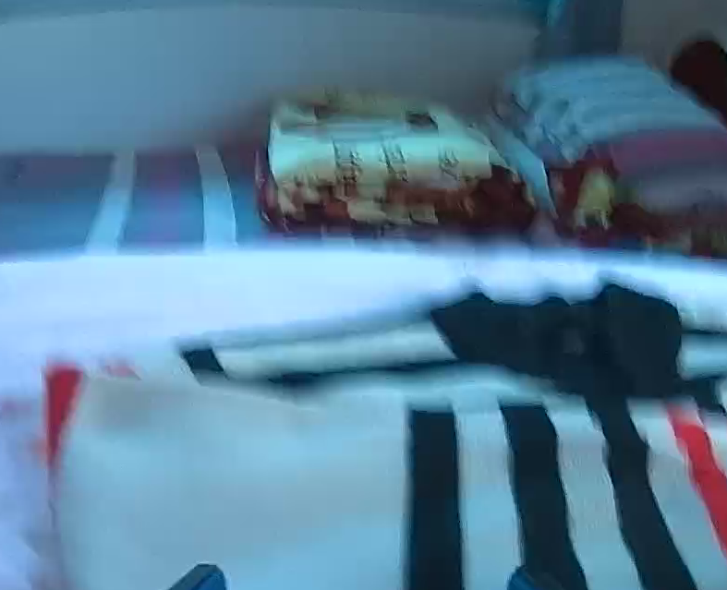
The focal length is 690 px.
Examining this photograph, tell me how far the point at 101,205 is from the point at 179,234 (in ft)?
0.764

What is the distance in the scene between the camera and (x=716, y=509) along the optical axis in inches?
8.25

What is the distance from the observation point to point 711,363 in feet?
1.075

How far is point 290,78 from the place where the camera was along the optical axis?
1.666 m

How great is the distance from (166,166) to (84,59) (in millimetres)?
376

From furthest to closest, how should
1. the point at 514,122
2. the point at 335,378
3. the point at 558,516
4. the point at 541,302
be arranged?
the point at 514,122
the point at 541,302
the point at 335,378
the point at 558,516

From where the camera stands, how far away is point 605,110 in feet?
4.554

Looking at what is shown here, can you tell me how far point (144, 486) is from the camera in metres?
0.201

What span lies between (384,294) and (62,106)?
58.04 inches

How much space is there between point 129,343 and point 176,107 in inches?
57.22

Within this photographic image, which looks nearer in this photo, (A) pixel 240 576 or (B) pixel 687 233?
(A) pixel 240 576

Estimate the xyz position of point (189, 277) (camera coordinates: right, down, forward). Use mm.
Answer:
(-94, -11, 365)

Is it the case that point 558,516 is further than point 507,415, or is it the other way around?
point 507,415

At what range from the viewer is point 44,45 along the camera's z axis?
1475 millimetres

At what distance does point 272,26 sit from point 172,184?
52.1cm

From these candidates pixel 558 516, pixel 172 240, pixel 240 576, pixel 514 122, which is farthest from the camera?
pixel 514 122

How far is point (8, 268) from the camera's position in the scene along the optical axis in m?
0.367

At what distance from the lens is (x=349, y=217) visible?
3.881 ft

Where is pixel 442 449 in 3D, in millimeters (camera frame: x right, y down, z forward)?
(27, 53, 232)

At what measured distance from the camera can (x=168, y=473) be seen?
0.207m

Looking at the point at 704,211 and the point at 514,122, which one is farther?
the point at 514,122

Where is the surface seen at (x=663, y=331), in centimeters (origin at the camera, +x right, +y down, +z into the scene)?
(16.3, 1.6, 34.9)

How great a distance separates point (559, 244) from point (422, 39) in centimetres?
78.5
